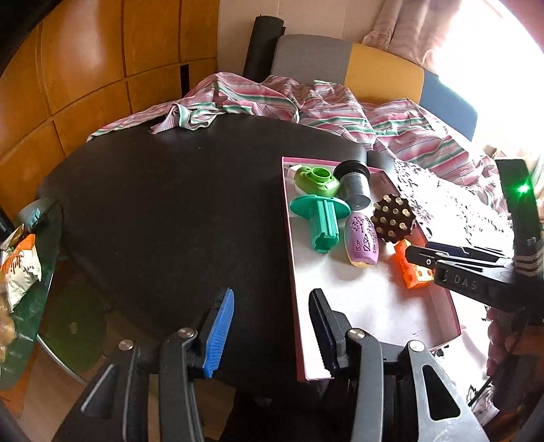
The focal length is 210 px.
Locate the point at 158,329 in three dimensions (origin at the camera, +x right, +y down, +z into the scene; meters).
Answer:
(-0.110, 0.090, 0.171)

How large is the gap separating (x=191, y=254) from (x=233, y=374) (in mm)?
139

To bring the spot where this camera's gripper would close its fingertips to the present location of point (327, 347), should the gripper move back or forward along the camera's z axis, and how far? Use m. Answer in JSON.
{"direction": "back", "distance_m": 0.054}

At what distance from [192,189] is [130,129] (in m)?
0.46

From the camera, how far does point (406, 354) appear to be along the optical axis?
0.06 metres

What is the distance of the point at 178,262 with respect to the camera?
0.725 feet

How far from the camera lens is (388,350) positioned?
0.224 feet

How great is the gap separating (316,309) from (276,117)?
2.058 ft

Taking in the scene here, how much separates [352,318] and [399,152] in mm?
658

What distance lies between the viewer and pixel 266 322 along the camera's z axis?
0.19m

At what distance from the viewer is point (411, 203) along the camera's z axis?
0.33m

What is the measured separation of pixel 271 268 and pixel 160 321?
0.13m

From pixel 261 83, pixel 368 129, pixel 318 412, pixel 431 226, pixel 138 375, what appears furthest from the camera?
pixel 261 83

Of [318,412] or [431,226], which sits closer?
[318,412]

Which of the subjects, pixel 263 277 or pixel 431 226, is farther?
pixel 431 226

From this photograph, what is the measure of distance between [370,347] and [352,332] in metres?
0.01

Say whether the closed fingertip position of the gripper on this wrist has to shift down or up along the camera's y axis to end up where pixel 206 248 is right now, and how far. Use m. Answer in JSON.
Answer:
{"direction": "up", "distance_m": 0.023}

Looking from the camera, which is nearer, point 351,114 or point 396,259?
point 396,259

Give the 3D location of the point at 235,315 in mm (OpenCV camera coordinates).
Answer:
(-34, 74, 191)

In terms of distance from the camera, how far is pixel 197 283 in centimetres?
20.7

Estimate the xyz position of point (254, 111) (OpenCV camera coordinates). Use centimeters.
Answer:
(-4.7, -38.5, 55.0)

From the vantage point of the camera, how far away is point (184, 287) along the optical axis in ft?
0.67

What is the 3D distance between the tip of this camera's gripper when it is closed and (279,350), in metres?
0.08

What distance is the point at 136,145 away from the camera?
16.06 inches

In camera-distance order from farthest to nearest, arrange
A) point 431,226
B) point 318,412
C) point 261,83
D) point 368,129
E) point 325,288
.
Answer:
point 261,83 → point 368,129 → point 431,226 → point 325,288 → point 318,412

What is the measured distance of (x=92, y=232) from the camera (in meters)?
0.23

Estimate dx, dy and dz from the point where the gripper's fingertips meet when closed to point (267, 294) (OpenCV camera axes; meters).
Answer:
(-0.002, 0.022, 0.077)
